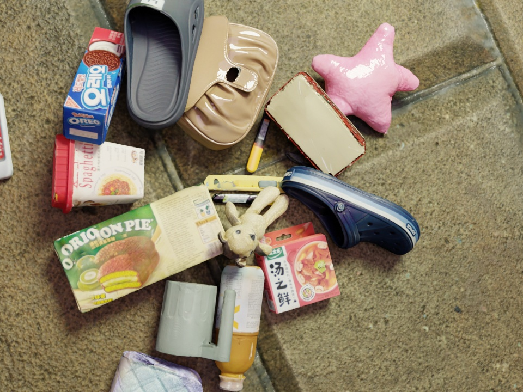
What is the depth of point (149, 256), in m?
0.732
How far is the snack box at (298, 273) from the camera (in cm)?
81.7
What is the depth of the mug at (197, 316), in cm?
74.6
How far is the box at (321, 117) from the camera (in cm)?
80.9
